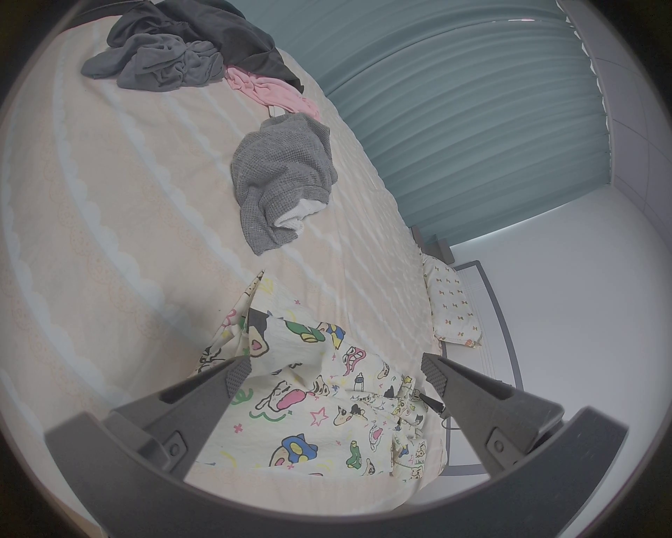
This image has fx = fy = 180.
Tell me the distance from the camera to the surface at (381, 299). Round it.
It's 43cm away.
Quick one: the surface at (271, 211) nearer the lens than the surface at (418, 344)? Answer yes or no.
yes
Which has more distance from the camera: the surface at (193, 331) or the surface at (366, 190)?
That's the surface at (366, 190).
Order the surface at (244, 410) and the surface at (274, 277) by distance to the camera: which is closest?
It looks like the surface at (244, 410) is nearer.
